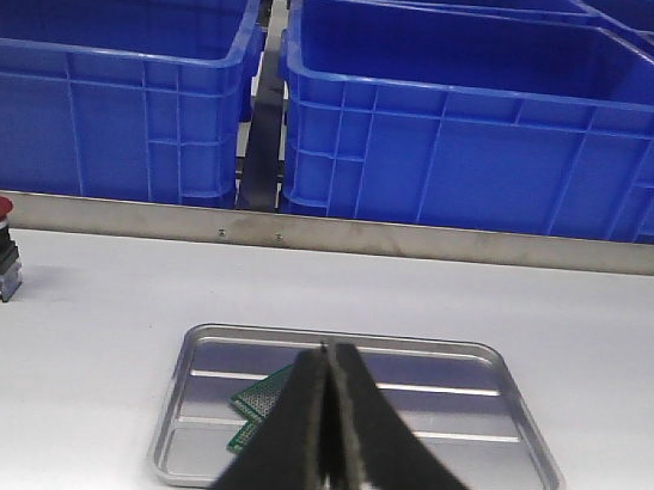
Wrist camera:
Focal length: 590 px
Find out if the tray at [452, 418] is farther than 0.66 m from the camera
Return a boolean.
false
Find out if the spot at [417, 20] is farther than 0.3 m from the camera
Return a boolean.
true
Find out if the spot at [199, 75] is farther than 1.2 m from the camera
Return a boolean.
false
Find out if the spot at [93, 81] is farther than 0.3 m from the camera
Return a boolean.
true
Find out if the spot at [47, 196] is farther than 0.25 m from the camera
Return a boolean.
true
